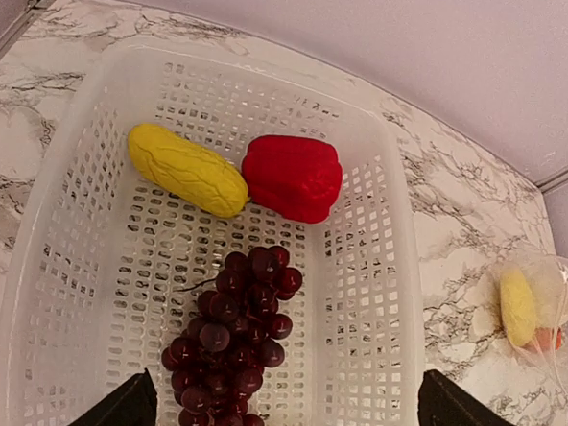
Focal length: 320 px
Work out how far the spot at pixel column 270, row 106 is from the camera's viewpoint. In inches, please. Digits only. 11.1
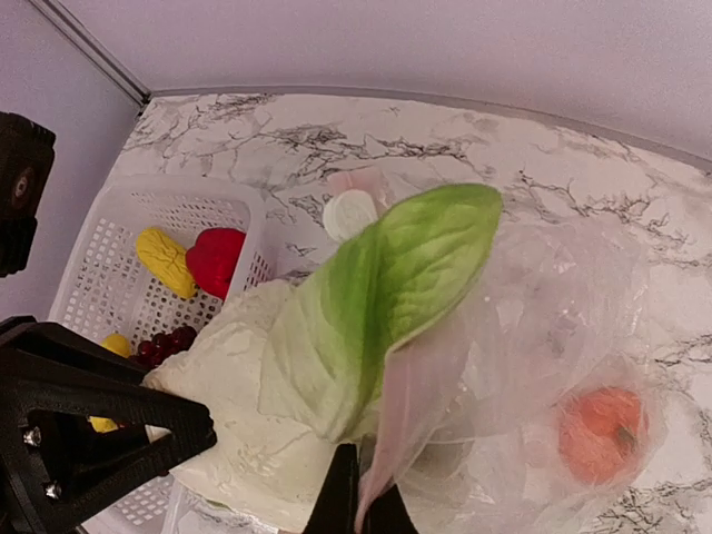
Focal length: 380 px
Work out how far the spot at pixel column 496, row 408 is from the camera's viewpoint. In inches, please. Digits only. 11.7
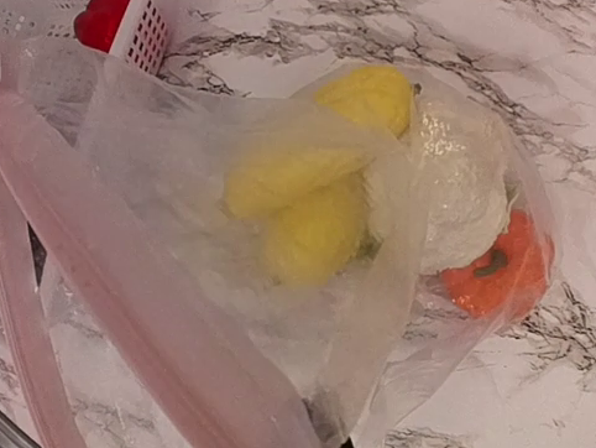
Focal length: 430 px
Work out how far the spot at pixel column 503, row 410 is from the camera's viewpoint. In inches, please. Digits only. 11.3
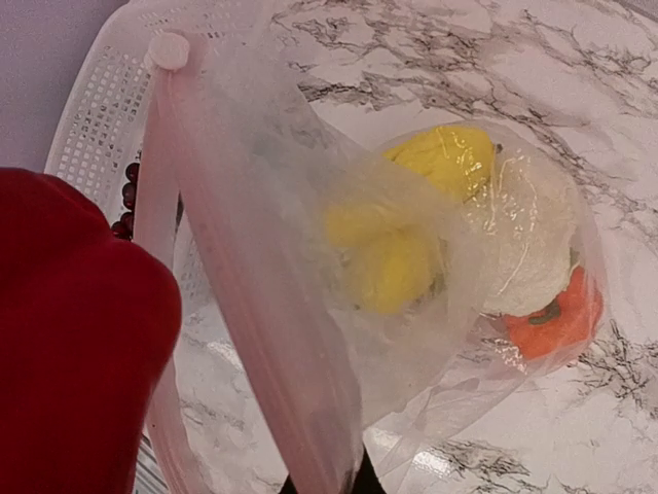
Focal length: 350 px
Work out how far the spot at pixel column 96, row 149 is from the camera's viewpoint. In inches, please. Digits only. 14.9
